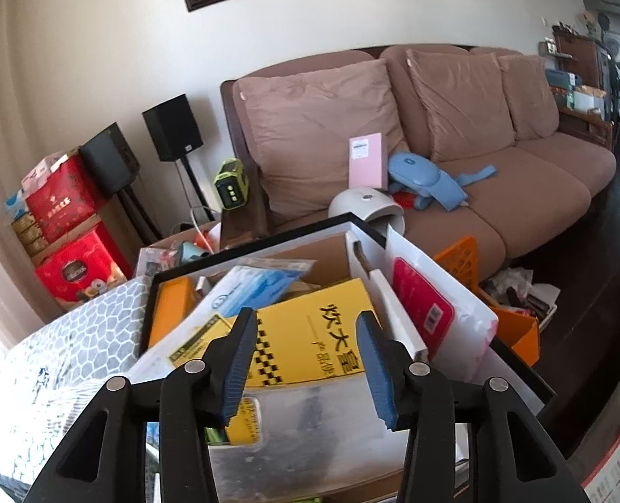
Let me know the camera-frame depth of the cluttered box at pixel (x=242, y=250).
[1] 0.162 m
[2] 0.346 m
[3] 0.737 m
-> [2] 0.346 m
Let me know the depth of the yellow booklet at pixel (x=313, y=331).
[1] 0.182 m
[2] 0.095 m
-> [1] 0.182 m
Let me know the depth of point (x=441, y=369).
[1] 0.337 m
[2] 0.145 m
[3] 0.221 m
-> [3] 0.221 m
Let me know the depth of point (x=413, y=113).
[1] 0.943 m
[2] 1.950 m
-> [1] 0.943 m
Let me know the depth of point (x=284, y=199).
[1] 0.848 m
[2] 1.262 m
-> [1] 0.848 m
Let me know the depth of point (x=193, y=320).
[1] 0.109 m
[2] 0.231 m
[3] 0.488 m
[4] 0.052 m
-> [2] 0.231 m
